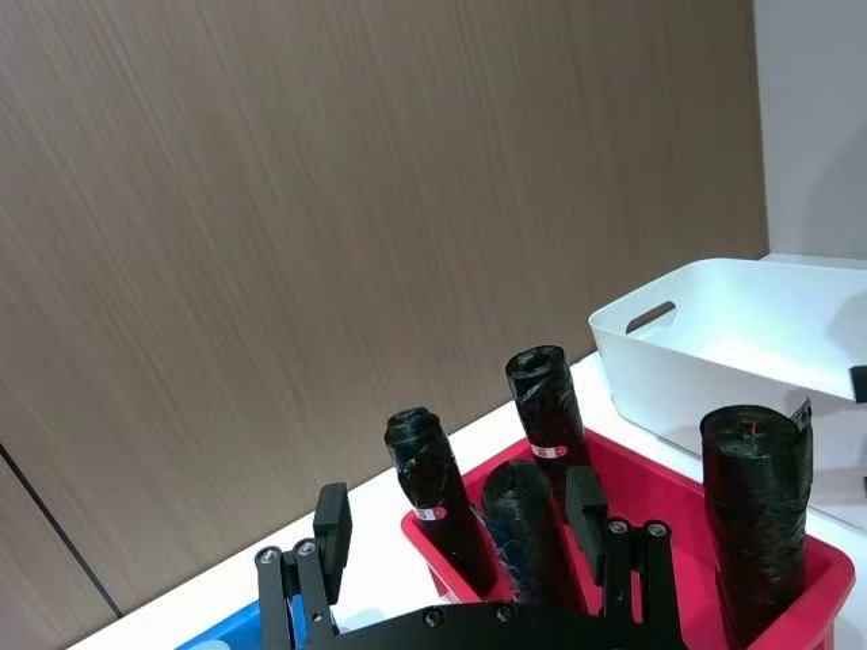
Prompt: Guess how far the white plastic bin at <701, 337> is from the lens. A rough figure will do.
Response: 623 millimetres

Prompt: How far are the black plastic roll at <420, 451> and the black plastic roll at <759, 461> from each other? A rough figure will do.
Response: 201 millimetres

